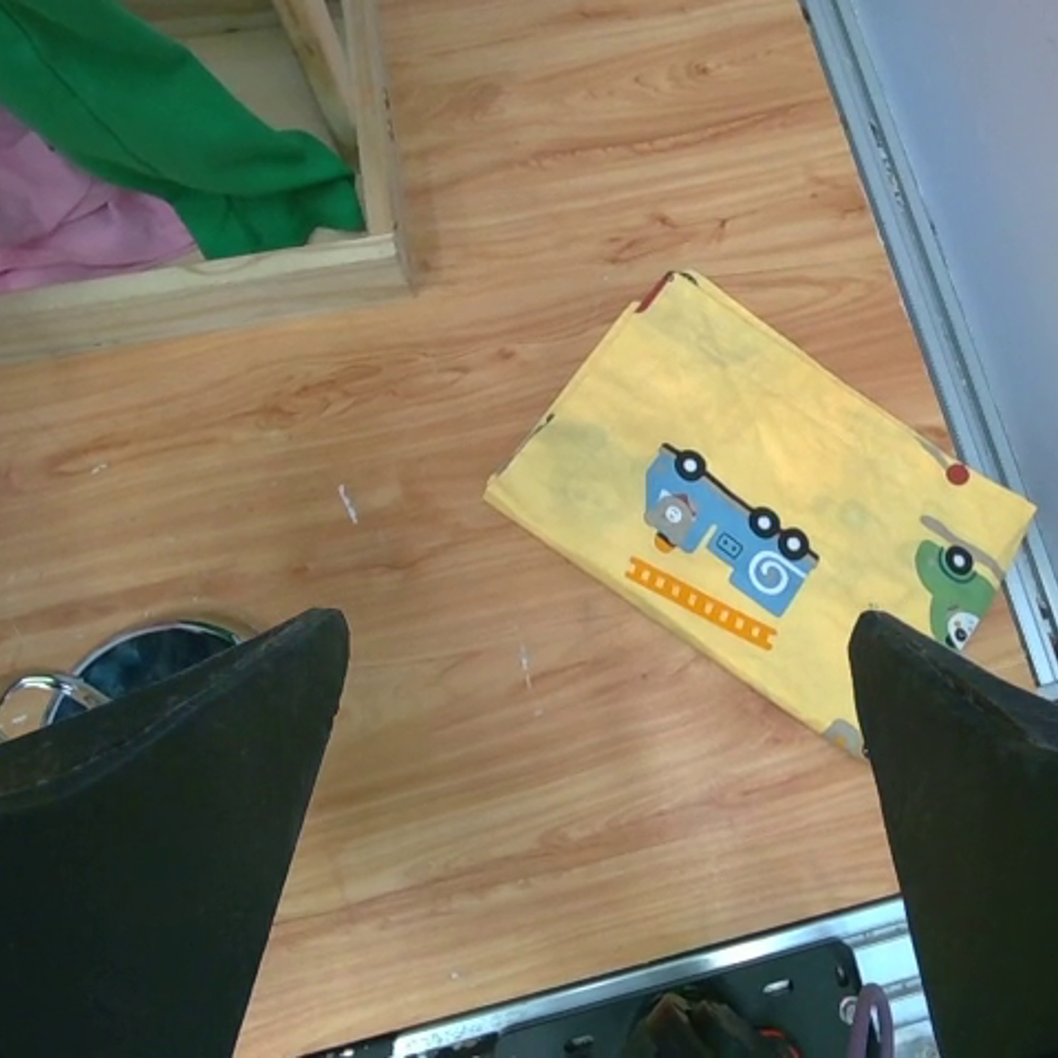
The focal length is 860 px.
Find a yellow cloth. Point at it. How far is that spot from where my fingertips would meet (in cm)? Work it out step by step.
Where the fingertips would meet: pixel (595, 636), depth ≈ 14.9 cm
Yellow cloth: pixel (699, 439), depth ≈ 52.4 cm
Forward = object depth - fingertip depth = 52.4 - 14.9 = 37.5 cm
Right of the fingertips ≈ 4.7 cm
Down from the fingertips ≈ -7.0 cm
Total distance = √(forward² + right² + down²) = √(37.5² + 4.7² + (-7.0)²) = 38.4 cm
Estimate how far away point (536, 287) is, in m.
0.559
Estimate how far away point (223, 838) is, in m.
0.106
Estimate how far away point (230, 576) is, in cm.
51.0
